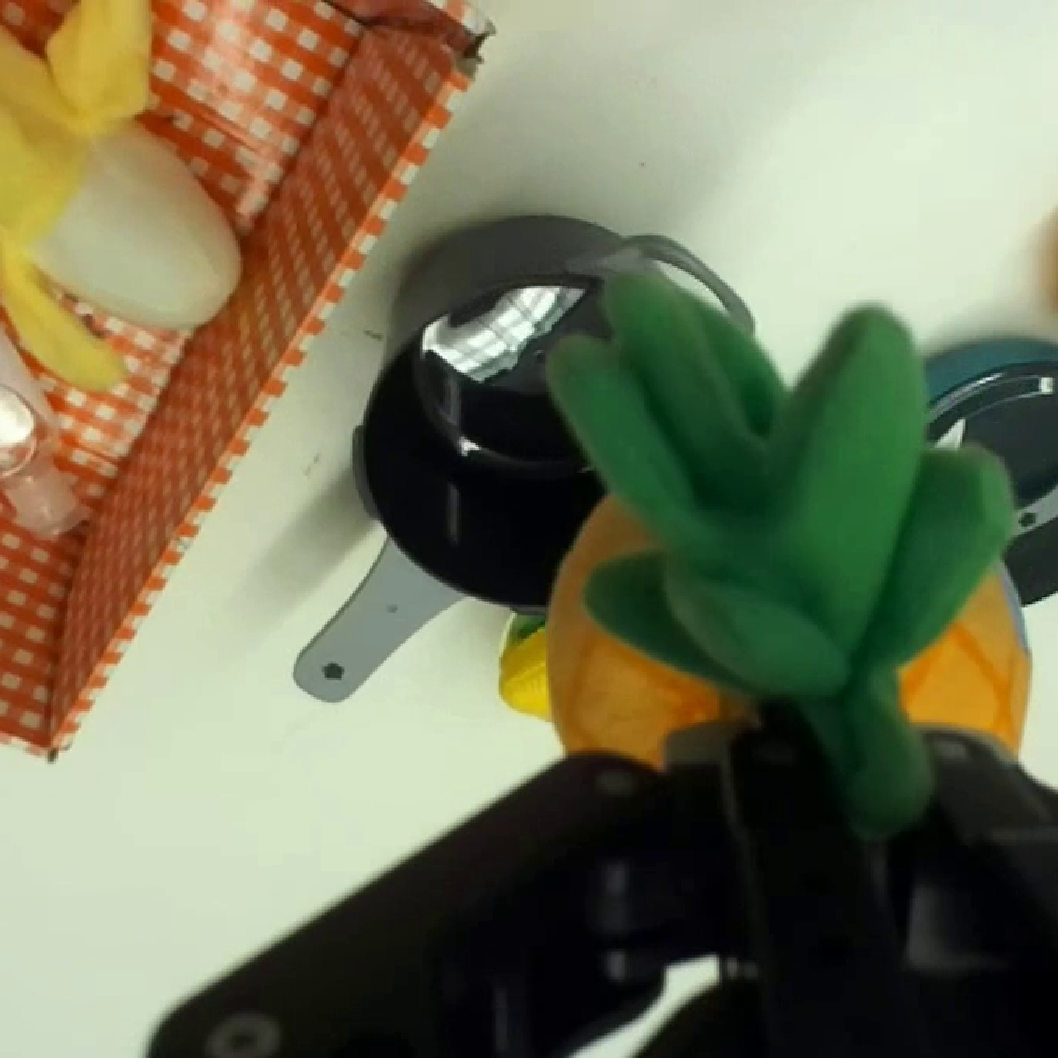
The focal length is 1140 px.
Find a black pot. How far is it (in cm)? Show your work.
Location: (476, 479)
Edge pixels: (298, 682), (624, 236)
Size in the image = √((624 − 298)² + (682 − 236)²) = 552 px
True size ≈ 18.8 cm
Distance from the camera = focal length × true size / size in the image = 1140 × 18.8 / 552 = 38.8 cm
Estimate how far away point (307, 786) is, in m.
0.519
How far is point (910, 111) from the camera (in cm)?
38.7
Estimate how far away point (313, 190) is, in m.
0.330
